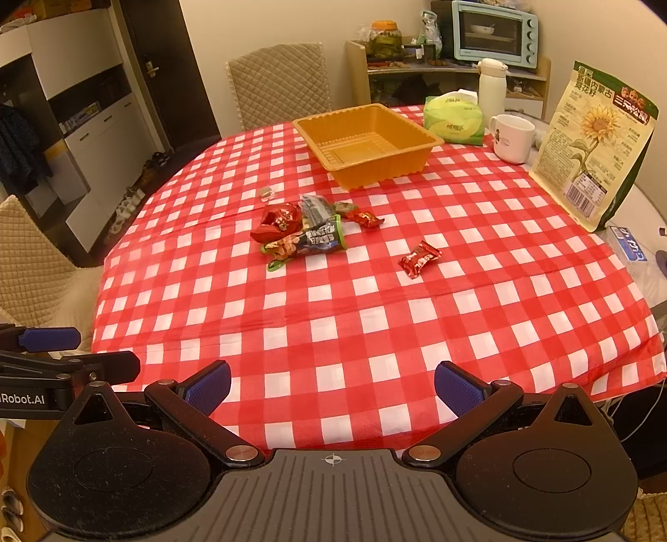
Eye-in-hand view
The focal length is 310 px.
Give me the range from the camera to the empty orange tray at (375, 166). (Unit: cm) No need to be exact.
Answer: Roughly 48 centimeters.
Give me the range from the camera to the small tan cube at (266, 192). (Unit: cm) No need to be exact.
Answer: It's about 53 centimeters away.
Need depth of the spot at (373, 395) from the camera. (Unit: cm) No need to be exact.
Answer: It's about 29 centimeters away.
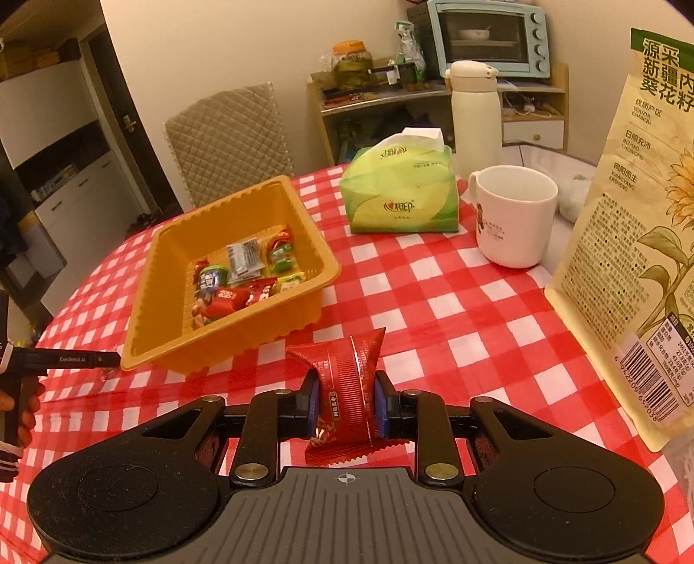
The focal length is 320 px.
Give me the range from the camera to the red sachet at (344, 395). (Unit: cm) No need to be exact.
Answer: Roughly 12 centimeters.
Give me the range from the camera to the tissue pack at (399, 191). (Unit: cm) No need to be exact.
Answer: It's about 34 centimeters away.
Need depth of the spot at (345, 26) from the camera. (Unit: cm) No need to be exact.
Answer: It's about 92 centimeters away.
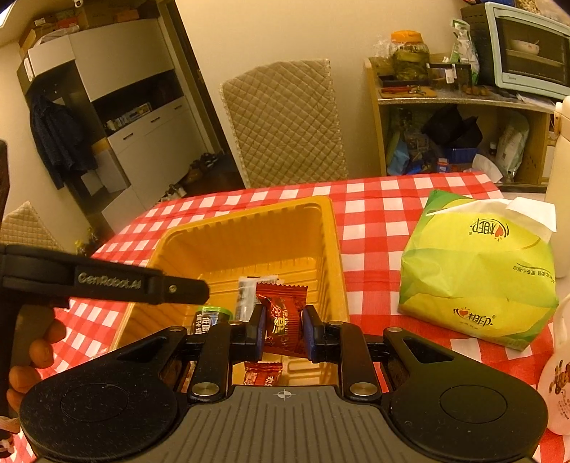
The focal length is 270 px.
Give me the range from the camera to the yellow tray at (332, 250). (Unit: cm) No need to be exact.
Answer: Roughly 23 centimeters.
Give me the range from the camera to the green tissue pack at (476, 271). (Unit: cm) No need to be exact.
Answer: It's about 15 centimeters away.
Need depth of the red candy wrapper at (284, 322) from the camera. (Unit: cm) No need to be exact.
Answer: It's about 13 centimeters away.
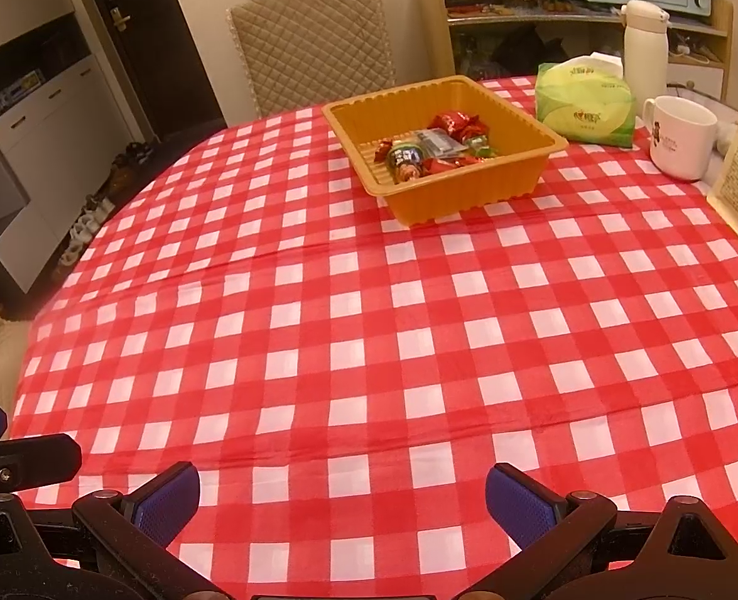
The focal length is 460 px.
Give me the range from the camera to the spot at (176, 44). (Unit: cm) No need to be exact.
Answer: Roughly 269 centimeters.
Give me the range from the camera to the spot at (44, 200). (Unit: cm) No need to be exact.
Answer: It's about 207 centimeters away.
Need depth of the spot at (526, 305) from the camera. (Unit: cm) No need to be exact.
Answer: It's about 38 centimeters away.
